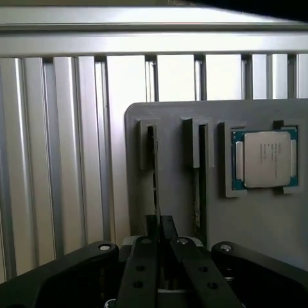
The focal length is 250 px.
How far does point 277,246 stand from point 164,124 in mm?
141

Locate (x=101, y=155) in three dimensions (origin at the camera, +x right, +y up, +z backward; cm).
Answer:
(-4.2, -0.1, -20.0)

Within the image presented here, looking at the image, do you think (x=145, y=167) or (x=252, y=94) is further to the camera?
(x=252, y=94)

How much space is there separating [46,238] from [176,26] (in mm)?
201

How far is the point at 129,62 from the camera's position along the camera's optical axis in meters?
0.200

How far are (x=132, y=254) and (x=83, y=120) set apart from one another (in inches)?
5.01

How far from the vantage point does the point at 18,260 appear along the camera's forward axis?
192mm

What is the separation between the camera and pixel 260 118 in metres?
0.209

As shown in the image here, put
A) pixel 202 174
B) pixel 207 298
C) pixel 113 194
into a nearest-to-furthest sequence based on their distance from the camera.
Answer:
pixel 207 298
pixel 202 174
pixel 113 194

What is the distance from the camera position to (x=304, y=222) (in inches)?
8.62

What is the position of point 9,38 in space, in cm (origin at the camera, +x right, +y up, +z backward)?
(-11.0, 8.9, -18.6)

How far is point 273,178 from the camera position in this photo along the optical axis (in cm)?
19.8

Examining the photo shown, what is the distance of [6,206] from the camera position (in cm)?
19.2

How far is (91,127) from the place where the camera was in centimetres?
19.7

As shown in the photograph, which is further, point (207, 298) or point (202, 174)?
point (202, 174)

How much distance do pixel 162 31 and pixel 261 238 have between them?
18.9cm

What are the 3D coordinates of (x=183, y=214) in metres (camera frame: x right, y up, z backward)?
(0.024, -0.048, -0.203)

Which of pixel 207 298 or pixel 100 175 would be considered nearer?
pixel 207 298

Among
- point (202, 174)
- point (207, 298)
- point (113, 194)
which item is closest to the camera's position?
point (207, 298)

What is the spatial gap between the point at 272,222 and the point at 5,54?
0.253 meters

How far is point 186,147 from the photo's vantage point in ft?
0.641

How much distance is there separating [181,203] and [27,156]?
0.416ft

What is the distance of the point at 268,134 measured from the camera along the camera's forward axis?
0.195 metres
